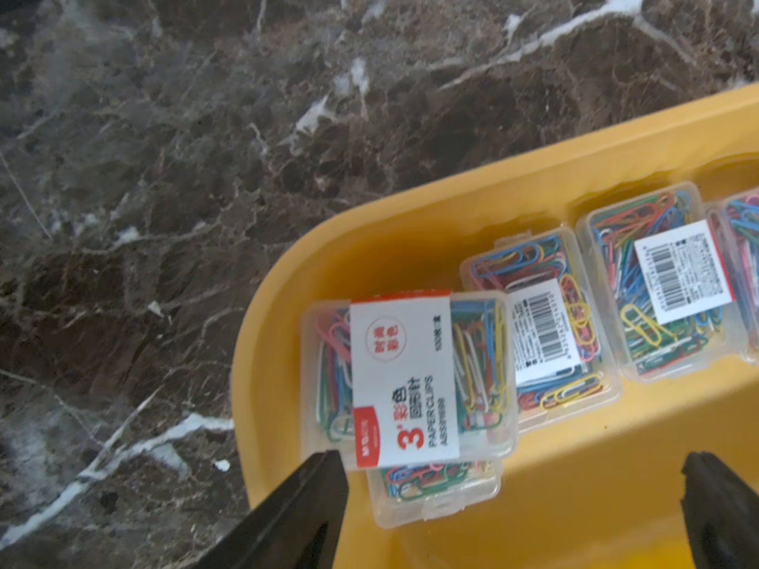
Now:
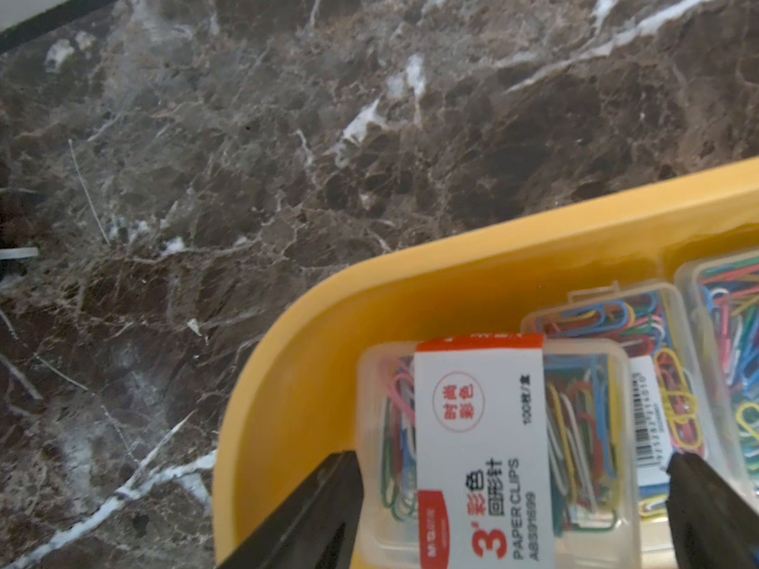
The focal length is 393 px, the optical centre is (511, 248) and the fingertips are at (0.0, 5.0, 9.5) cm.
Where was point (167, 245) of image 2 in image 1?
[120, 235]
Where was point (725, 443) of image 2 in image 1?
[615, 340]
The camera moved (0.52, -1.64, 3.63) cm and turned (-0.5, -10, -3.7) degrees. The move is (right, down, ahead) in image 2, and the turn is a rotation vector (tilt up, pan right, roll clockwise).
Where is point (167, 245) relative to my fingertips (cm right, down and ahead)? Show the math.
Same point in image 1: (120, 235)
Lens distortion: small
Corrected for the turn = (120, 235) rotated by (0.5, 10, 3.7) degrees = (239, 214)
Parallax in x = 239 - 167 = 72 px
Pixels from centre = 239 - 511 = -272 px
Depth = (focal length * move right - pixels from centre * move ahead) / parallax = (393 * 0.52 - (-272) * 3.63) / 72 = (204.36 - (-987.36)) / 72 = 1191.72 / 72 = 16.6 cm
Right of the camera = (x - centre x) * depth / focal length = (167 - 511) * 16.6 / 393 = -14.5 cm
Down from the camera = (y - centre y) * depth / focal length = (245 - 248) * 16.6 / 393 = -0.1 cm
From the fingertips = (right, down, depth) - fingertips = (-14.5, -0.1, 16.6) - (0.0, 5.0, 9.5) = (-14.5, -5.1, 7.1) cm
Between the fingers? no
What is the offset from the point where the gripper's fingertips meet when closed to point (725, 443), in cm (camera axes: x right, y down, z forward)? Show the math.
Same point in image 1: (615, 340)
Lens distortion: small
Corrected for the turn = (615, 340) rotated by (0.5, 10, 3.7) degrees = (686, 351)
Parallax in y = 351 - 443 = -92 px
Pixels from centre = 351 - 248 = 103 px
Depth = (focal length * move down - pixels from centre * move ahead) / parallax = (393 * (-1.64) - 103 * 3.63) / (-92) = (-644.52 - 373.89) / (-92) = -1018.41 / (-92) = 11.1 cm
Right of the camera ~ 6.1 cm
Down from the camera ~ 5.1 cm
From the fingertips = (right, down, depth) - fingertips = (6.1, 5.1, 11.1) - (0.0, 5.0, 9.5) = (6.1, 0.1, 1.6) cm
Between the fingers? no
